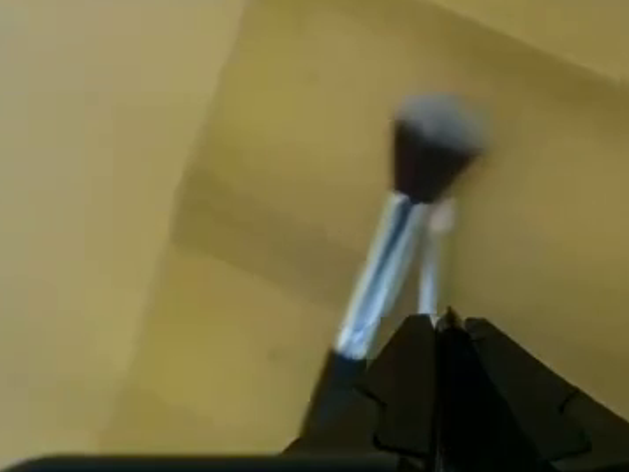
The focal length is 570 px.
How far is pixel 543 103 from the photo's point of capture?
0.138 meters

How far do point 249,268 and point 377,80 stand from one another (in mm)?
68

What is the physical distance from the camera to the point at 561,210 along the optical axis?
0.141 meters

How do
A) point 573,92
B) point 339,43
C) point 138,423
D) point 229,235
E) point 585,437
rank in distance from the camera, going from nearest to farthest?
point 585,437
point 573,92
point 339,43
point 229,235
point 138,423

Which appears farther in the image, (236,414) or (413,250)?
(236,414)

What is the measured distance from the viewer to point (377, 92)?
154 millimetres

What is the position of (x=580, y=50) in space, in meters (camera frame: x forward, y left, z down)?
(0.132, -0.065, -0.046)

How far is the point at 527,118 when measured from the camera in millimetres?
140

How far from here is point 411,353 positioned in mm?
86

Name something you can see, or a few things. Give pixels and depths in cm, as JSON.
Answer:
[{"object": "thin brush", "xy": [432, 266], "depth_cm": 15.5}]

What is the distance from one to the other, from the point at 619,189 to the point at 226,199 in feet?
0.363

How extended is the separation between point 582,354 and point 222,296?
10.8 centimetres

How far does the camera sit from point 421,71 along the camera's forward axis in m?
0.148

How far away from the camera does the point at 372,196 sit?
6.26 inches

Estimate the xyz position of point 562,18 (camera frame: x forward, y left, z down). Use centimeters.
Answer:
(13.3, -6.1, -5.3)

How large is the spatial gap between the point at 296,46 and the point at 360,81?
0.021 m

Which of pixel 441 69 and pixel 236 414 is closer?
pixel 441 69

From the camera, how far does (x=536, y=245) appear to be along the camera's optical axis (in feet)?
0.474
